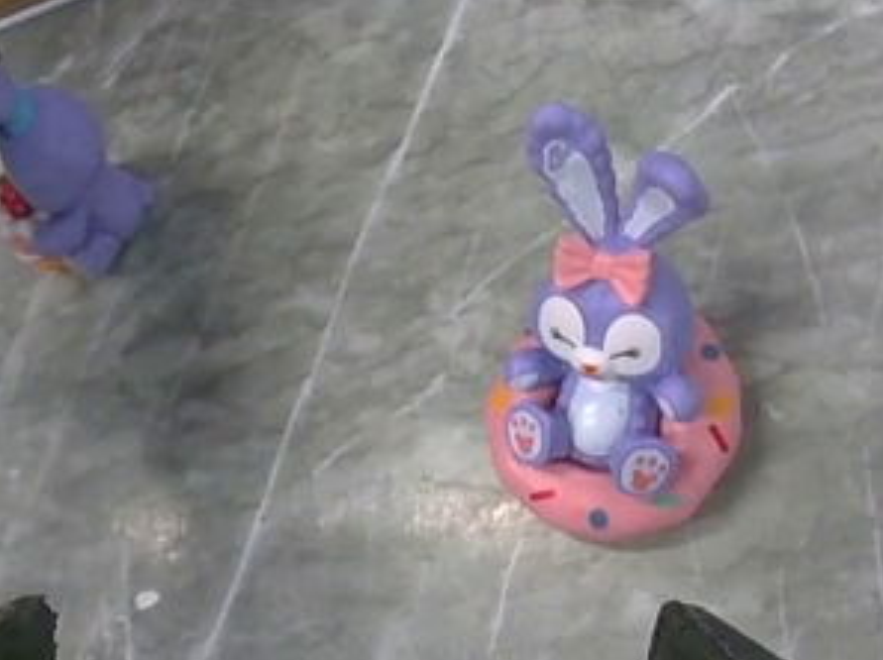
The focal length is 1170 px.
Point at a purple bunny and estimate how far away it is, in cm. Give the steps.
Position in the image: (613, 316)
Endpoints: (537, 295), (694, 309)
Size in the image = √((694 - 537)² + (309 - 295)²) = 158 px
Actual size ≈ 3.5 cm
Distance from the camera = focal length · actual size / size in the image = 1170 · 3.5 / 158 = 25.9 cm
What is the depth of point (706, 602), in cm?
28.5
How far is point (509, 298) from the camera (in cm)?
31.6
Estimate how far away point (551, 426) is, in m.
0.273
